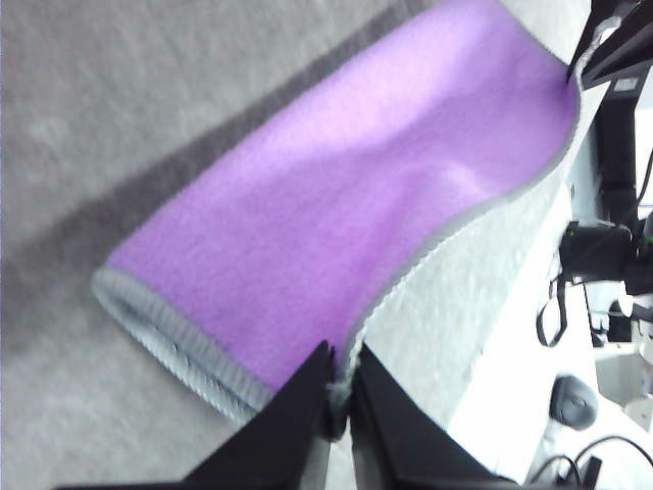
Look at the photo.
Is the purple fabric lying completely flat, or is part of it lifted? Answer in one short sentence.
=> Part of it is lifted, with its edge pulled up by the black grippers.
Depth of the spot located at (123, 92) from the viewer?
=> 14.2 cm.
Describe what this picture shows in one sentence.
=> A purple cloth with grey stitched edges is held by a black gripper in the foreground and another at the upper right, above a grey surface, with black equipment and cables in the background on the right.
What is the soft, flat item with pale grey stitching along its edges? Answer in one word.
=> Cloth
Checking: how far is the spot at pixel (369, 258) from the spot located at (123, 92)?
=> 9.1 cm.
